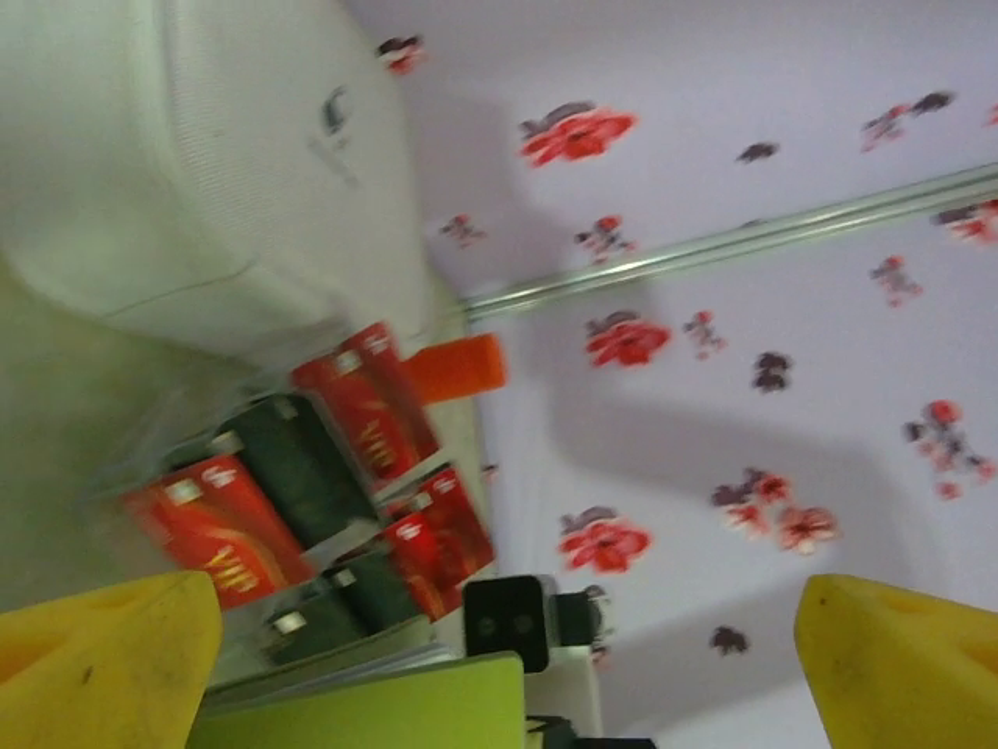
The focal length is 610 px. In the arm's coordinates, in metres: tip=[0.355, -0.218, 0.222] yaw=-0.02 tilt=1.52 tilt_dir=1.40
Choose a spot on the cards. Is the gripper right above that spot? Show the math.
Cards: pixel (362, 418)
Where the gripper would land: left of the picture
Gap right in the picture ≈ 0.104 m
Gap up in the picture ≈ 0.183 m
Picture right, in the arm's axes = (cos(yaw), sin(yaw)) = (cos(-0.02), sin(-0.02)) = (1.000, -0.020)
Picture up, in the arm's axes = (-sin(yaw), cos(yaw)) = (0.020, 1.000)
Move = gap right × picture right + gap up × picture up = 0.104 × (1.000, -0.020) + 0.183 × (0.020, 1.000) = (0.108, 0.181) m
Goal = tip + move = (0.355, -0.218) + (0.108, 0.181) = (0.463, -0.037) m
Distance to move = √(0.108² + 0.181²) = 0.211 m
Lined up (within 0.02 m)? 0.211 ≥ 0.02, so no
